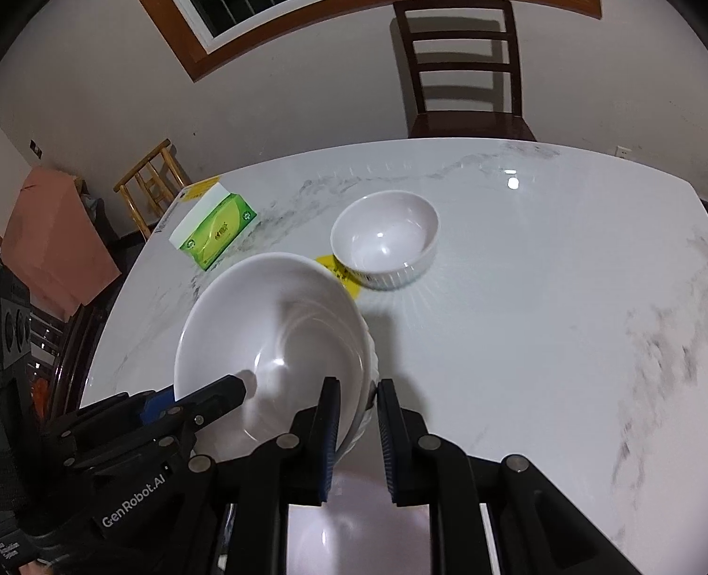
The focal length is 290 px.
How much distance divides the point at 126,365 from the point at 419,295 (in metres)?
0.54

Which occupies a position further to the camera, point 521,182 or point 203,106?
point 203,106

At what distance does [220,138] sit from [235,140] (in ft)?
0.28

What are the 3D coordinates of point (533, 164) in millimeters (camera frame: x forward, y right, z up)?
(362, 279, 199)

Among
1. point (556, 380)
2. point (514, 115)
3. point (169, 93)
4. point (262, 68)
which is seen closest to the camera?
point (556, 380)

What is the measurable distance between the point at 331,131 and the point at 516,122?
0.70m

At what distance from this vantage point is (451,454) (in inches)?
2.61

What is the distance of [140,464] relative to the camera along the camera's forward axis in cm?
6.2

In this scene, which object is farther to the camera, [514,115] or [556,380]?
[514,115]

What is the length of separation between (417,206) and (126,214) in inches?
97.37

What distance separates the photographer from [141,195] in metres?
1.41

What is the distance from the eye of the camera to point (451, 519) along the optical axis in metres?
0.04

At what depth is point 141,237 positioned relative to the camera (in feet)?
6.46

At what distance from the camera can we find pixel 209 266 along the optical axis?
45.3 cm

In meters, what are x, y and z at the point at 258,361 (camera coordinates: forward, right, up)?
(0.174, -0.061, -0.047)

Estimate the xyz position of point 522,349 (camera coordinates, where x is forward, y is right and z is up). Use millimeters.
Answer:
(239, 162, -57)

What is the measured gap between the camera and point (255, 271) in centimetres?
14.9

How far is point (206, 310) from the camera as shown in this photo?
149mm

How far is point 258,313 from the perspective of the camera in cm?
16.7

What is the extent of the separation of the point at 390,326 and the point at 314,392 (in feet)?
0.49

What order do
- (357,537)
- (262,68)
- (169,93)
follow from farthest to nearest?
(169,93) > (262,68) > (357,537)

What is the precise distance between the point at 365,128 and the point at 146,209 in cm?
151.8

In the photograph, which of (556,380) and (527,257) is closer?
(556,380)
